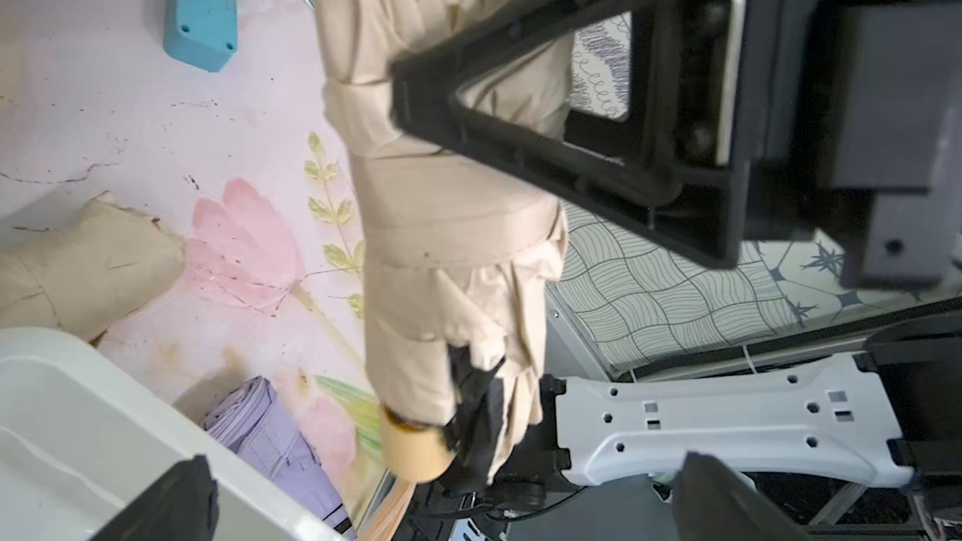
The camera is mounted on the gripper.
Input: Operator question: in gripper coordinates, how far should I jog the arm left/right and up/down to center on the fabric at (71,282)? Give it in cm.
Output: It's 20.1 centimeters to the left and 6.6 centimeters down in the gripper's frame.
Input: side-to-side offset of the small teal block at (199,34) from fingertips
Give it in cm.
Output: About 20.3 centimeters to the left.
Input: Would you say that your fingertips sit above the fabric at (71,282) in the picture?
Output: No.
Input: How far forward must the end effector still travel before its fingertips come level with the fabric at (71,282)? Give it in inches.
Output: 6.3 inches in the pointing direction.
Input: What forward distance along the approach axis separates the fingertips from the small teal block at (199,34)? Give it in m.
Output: Estimated 0.364 meters.
